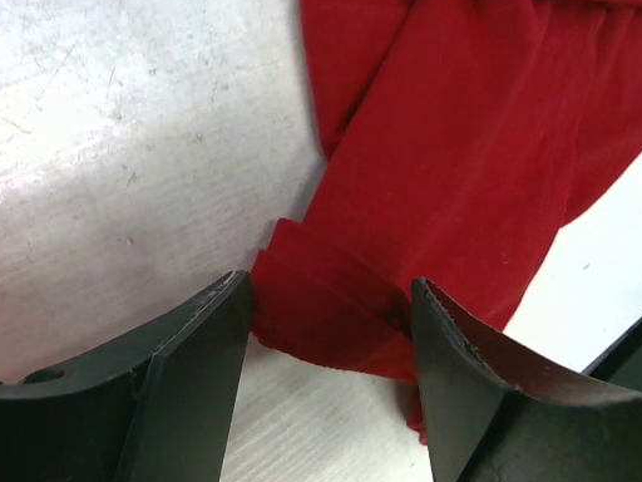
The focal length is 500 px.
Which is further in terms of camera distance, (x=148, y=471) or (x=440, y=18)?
(x=440, y=18)

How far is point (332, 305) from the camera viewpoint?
171 millimetres

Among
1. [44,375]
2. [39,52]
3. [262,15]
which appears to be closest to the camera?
[44,375]

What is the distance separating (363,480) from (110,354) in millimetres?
157

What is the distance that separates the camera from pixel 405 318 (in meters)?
0.179

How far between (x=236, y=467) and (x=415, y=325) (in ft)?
0.313

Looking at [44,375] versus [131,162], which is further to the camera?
[131,162]

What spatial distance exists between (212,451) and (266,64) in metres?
0.125

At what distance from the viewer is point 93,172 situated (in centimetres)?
15.3

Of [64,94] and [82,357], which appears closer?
[82,357]

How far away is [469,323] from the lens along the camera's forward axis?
0.335 feet

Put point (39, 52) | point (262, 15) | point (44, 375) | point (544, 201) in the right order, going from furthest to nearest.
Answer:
point (544, 201) → point (262, 15) → point (39, 52) → point (44, 375)

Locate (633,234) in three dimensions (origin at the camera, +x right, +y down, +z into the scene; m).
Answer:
(0.185, -0.004, 0.281)

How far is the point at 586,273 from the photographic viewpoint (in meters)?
0.264

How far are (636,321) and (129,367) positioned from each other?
31.3 cm

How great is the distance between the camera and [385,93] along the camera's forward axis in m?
0.176

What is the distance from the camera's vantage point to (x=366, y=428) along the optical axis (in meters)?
0.208

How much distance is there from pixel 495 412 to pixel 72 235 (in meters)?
0.134

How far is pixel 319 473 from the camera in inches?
7.87

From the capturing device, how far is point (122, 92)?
0.154 metres

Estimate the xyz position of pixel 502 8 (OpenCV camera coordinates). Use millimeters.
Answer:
(71, -91, 187)

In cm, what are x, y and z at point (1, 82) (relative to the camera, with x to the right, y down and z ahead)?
(-8.9, -4.4, 14.0)

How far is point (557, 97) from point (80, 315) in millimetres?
213
